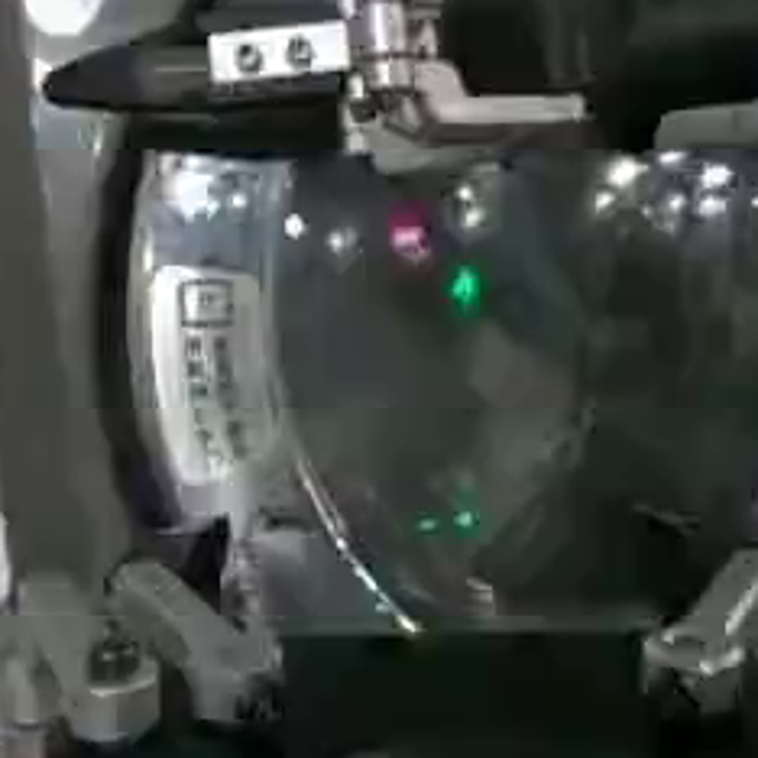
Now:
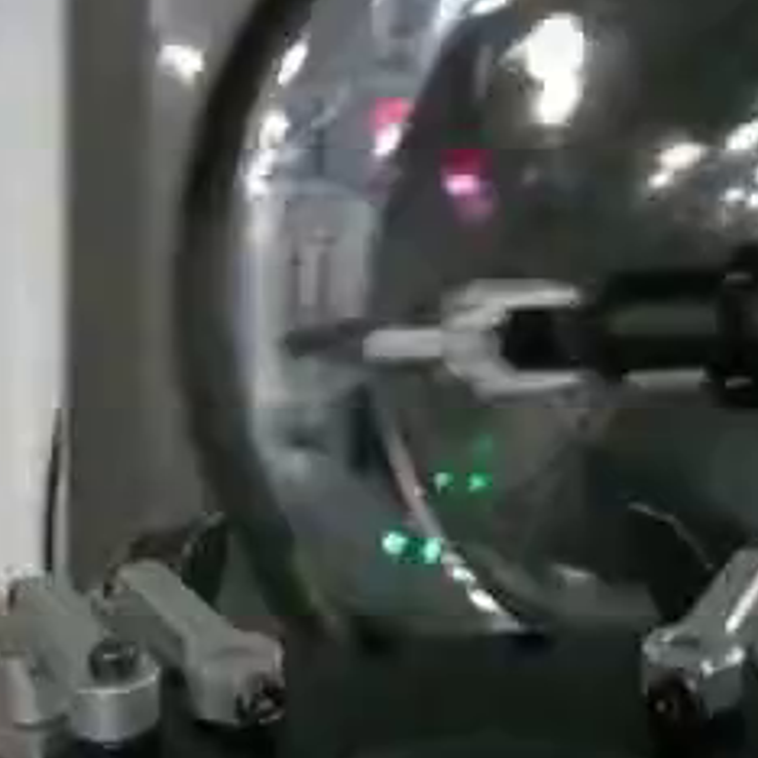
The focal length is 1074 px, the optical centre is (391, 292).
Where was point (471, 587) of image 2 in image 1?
hidden
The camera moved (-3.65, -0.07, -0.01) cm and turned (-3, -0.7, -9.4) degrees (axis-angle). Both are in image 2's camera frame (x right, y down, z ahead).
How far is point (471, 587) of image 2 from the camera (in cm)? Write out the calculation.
Same point in image 1: hidden, so can't triangulate
Depth ≈ 53.9 cm
